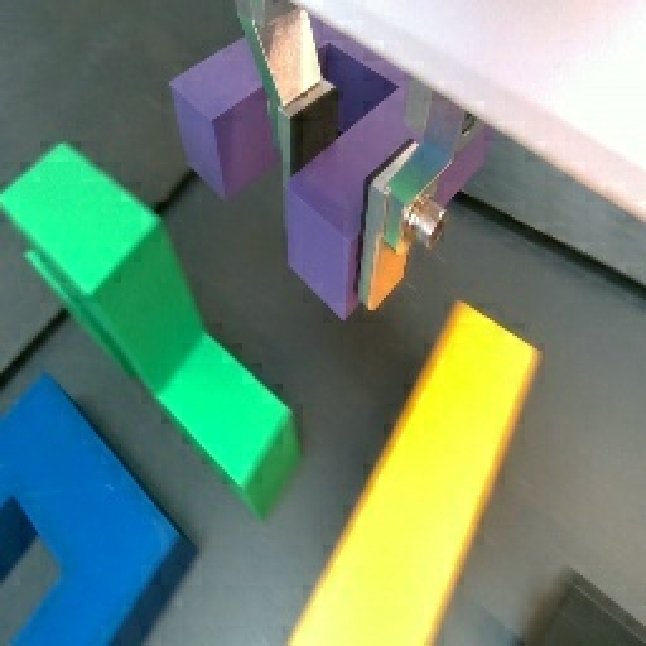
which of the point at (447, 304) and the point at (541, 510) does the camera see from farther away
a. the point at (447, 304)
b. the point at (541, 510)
a.
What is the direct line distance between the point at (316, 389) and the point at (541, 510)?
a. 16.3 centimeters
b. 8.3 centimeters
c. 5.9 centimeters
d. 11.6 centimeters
d.
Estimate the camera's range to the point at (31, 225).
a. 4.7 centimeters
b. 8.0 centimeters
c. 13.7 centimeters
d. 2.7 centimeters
c.
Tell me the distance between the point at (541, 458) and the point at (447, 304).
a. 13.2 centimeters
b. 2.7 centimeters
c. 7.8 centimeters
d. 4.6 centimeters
c.
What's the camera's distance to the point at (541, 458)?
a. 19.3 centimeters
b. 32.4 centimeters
a.
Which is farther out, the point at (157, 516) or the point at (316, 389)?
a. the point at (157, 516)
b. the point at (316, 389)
b.
